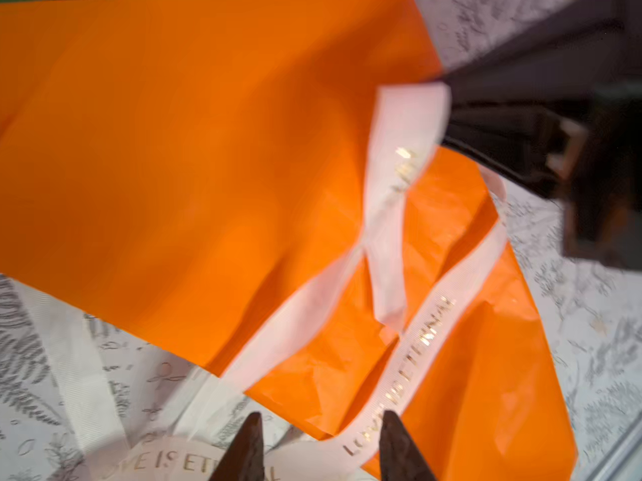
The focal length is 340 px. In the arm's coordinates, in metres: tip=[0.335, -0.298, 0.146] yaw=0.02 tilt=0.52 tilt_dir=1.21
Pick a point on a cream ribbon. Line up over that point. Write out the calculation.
Cream ribbon: at (389, 243)
Going straight down, the gripper lands at: (284, 334)
Gap right in the picture ≈ 0.065 m
Gap up in the picture ≈ 0.048 m
Picture right, in the arm's axes = (cos(yaw), sin(yaw)) = (cos(0.02), sin(0.02)) = (1.000, 0.020)
Picture up, in the arm's axes = (-sin(yaw), cos(yaw)) = (-0.020, 1.000)
Move = gap right · picture right + gap up · picture up = 0.065 · (1.000, 0.020) + 0.048 · (-0.020, 1.000) = (0.064, 0.049) m
New position = tip + move = (0.335, -0.298) + (0.064, 0.049) = (0.399, -0.249) m
Length of the move = √(0.064² + 0.049²) = 0.081 m
Lined up to begin with (within 0.02 m)? 0.081 ≥ 0.02, so no
